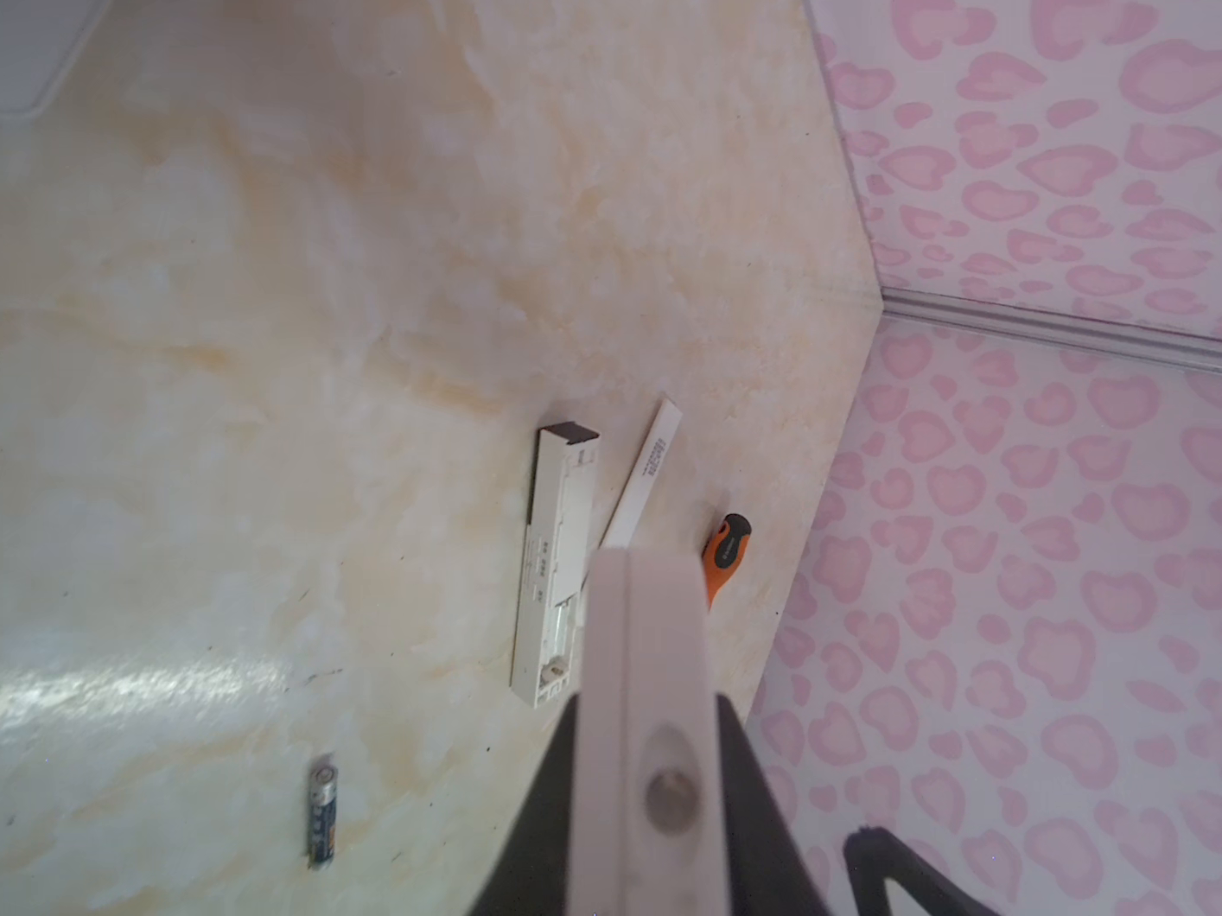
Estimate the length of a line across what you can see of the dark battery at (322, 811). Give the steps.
Physical span ≈ 4.3 cm
Edge pixels: (321, 866), (323, 764)
Apparent span = √((323 - 321)² + (866 - 764)²) = 102 px
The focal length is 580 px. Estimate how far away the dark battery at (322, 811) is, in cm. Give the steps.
Distance from the camera = focal length · physical span / apparent span = 580 · 4.3 / 102 = 24.5 cm
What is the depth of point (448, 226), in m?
0.235
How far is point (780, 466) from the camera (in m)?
0.638
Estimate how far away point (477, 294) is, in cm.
25.5
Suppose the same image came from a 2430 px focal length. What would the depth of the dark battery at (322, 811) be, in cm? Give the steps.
Distance from the camera = focal length · physical span / apparent span = 2430 · 4.3 / 102 = 102.4 cm
